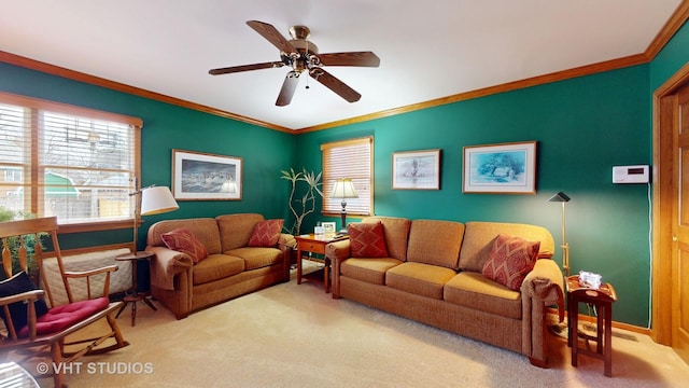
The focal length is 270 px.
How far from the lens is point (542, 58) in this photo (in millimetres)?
2553

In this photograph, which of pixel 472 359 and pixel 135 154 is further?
pixel 135 154

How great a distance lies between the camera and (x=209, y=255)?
350 centimetres

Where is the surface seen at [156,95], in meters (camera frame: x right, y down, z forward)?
(-2.41, -1.26, 3.49)

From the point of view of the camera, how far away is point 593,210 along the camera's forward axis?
2.70 meters

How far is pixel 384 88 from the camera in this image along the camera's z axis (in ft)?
10.8

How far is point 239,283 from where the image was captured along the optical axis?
3365 millimetres

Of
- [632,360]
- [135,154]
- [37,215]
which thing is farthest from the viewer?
[135,154]

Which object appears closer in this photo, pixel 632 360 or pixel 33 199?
pixel 632 360

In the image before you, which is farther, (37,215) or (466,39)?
(37,215)

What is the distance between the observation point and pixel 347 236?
3936mm

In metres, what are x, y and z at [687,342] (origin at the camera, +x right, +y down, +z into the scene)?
(2.57, 1.11, 2.04)

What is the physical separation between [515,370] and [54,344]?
10.5 feet

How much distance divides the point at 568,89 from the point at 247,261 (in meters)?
4.09

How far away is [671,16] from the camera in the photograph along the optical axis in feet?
6.33

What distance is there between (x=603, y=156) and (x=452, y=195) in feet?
4.88

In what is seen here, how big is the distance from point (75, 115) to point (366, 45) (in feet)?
10.5

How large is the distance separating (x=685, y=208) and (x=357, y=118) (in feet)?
11.9

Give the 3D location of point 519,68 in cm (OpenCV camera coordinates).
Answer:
(177, -127, 275)

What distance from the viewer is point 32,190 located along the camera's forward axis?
2707mm

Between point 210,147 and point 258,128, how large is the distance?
946 mm

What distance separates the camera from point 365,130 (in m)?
4.42

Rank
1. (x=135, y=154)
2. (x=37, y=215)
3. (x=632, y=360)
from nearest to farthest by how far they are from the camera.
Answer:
1. (x=632, y=360)
2. (x=37, y=215)
3. (x=135, y=154)
